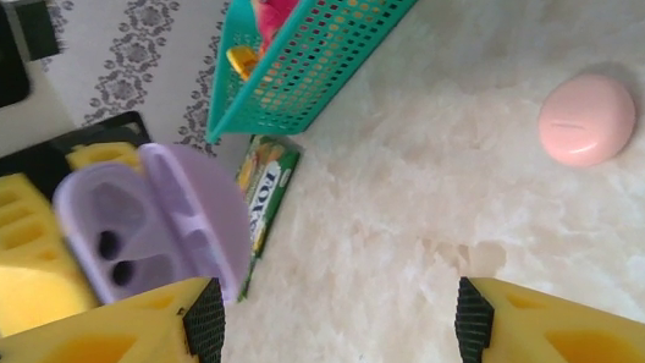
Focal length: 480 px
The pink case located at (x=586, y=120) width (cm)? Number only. 4.7
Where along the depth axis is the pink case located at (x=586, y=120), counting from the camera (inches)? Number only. 9.3
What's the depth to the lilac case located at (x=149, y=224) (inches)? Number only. 5.0
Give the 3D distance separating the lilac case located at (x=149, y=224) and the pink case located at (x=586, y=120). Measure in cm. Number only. 20.6
